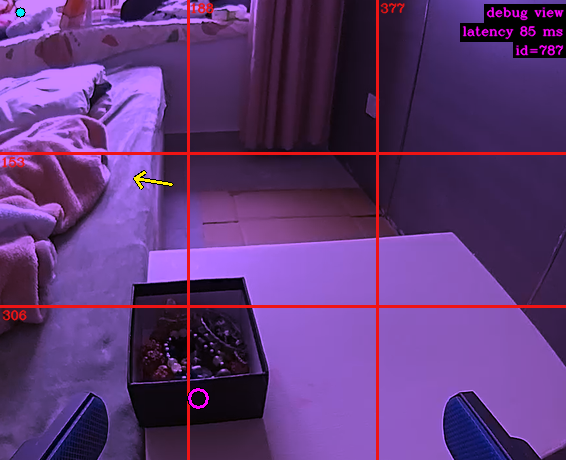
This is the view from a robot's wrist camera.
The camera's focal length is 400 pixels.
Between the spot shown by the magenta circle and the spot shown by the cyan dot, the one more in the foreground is the spot shown by the magenta circle.
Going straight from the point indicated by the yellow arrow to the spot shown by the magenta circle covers 50.1 centimetres.
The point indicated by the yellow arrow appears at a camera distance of 67.5 centimetres.
